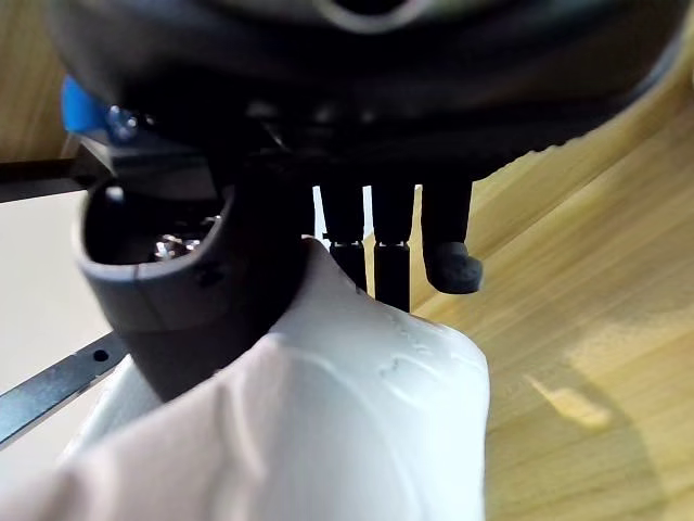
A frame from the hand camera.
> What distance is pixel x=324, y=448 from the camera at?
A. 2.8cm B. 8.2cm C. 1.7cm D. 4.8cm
D.
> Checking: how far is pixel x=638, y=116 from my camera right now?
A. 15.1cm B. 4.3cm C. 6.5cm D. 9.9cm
A.
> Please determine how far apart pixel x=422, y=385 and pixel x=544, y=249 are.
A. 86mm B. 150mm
B.
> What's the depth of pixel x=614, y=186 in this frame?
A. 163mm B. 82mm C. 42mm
A.
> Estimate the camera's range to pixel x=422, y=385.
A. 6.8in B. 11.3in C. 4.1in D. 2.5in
D.
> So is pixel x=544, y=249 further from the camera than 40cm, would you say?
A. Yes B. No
B.
